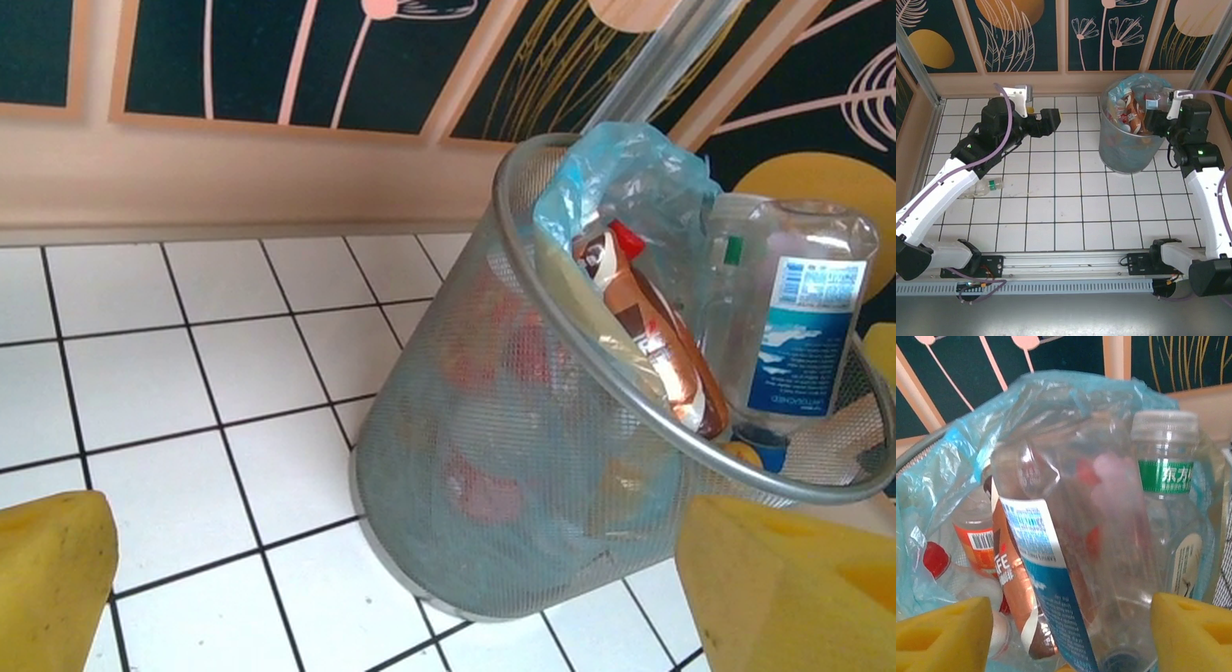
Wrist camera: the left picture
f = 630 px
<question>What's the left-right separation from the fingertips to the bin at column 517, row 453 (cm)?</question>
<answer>The lateral shift required before the jaws line up with the bin at column 517, row 453 is 6.8cm to the right.</answer>
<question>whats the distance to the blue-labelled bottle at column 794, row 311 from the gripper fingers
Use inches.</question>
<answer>From the fingertips, the distance to the blue-labelled bottle at column 794, row 311 comes to 12.6in.</answer>
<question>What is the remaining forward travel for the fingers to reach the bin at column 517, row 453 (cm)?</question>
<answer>The approach-axis offset between the TCP and the bin at column 517, row 453 is 19.8cm.</answer>
